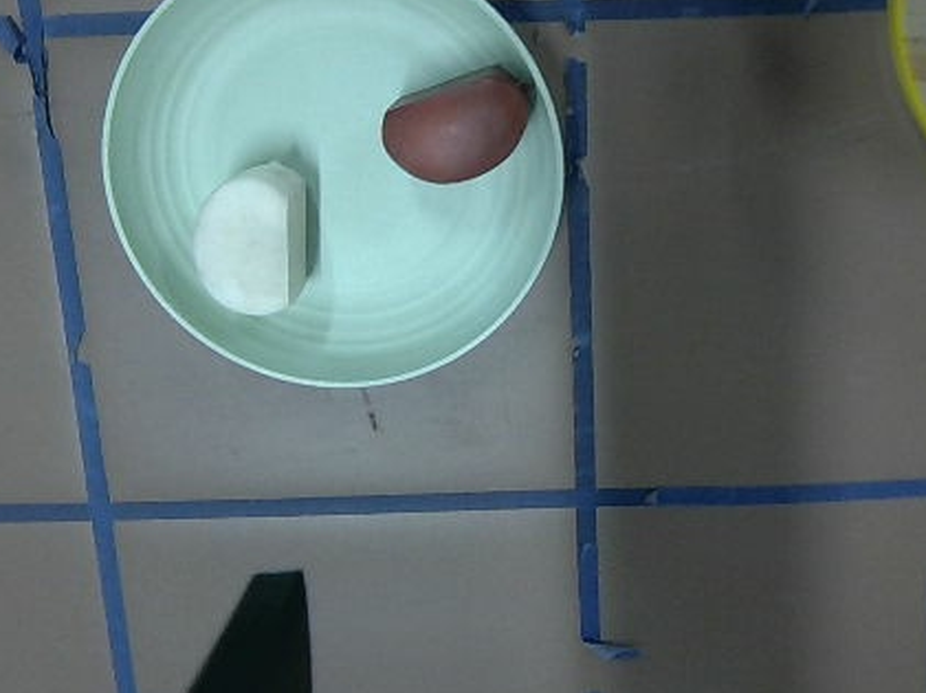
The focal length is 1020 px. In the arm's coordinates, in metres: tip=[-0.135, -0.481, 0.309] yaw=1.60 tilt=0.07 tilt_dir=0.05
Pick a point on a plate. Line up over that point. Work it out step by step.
Plate: at (280, 51)
Going straight down, the gripper lands at: (563, 232)
Error right in the picture ≈ -0.124 m
Error up in the picture ≈ 0.086 m
Picture right, in the arm's axes = (cos(yaw), sin(yaw)) = (cos(1.60), sin(1.60)) = (-0.029, 1.000)
Picture up, in the arm's axes = (-sin(yaw), cos(yaw)) = (-1.000, -0.029)
Move = error right × picture right + error up × picture up = -0.124 × (-0.029, 1.000) + 0.086 × (-1.000, -0.029) = (-0.082, -0.126) m
New position = tip + move = (-0.135, -0.481) + (-0.082, -0.126) = (-0.217, -0.607) m
Distance to move = √((-0.082)² + (-0.126)²) = 0.150 m
Already lined up (within 0.02 m)? 0.150 ≥ 0.02, so no
